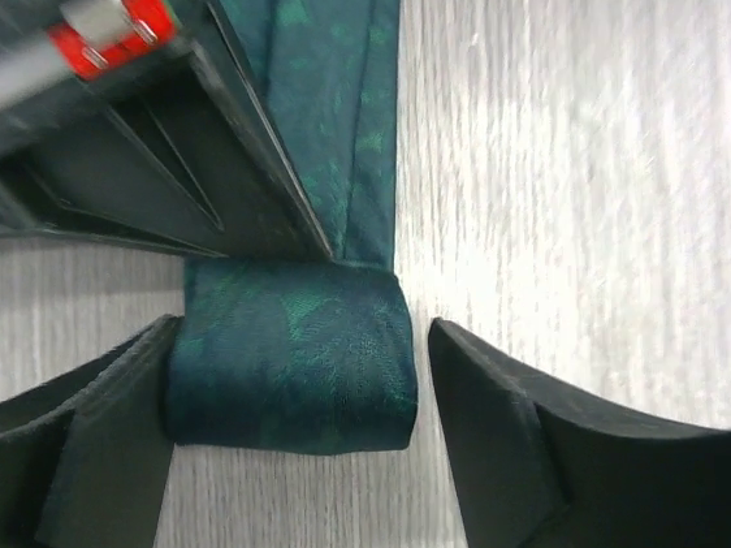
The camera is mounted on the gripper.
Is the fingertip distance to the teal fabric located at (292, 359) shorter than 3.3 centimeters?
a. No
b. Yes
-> b
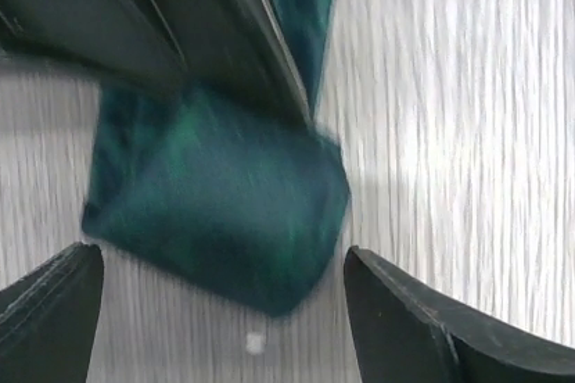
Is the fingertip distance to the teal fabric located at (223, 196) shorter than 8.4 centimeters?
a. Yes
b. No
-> a
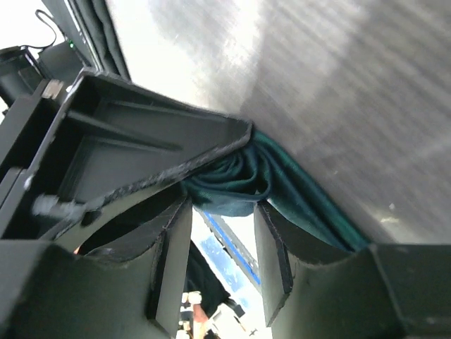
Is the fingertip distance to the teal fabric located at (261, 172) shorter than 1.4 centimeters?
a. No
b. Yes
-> a
